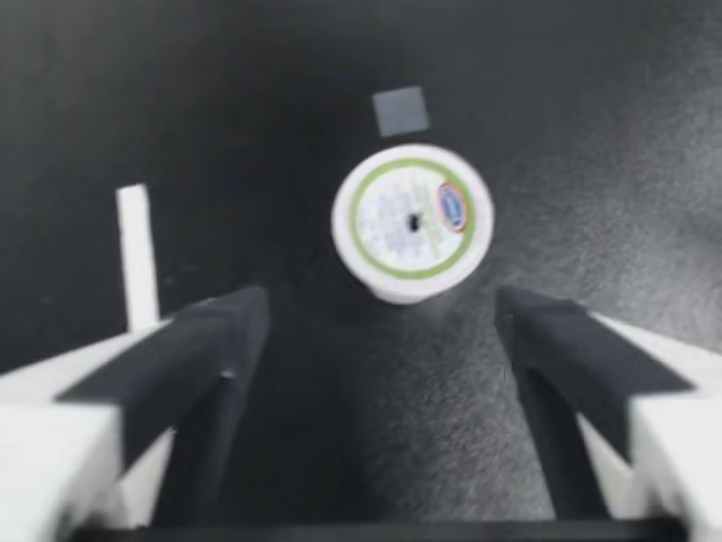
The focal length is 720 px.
the spot at (x=380, y=138) camera distance = 26.6 cm
the spot at (x=500, y=54)–the spot at (x=569, y=19) distance = 3.1 cm
depth reading for the spot at (x=569, y=19) = 27.7 cm
the spot at (x=60, y=169) camera range = 26.3 cm
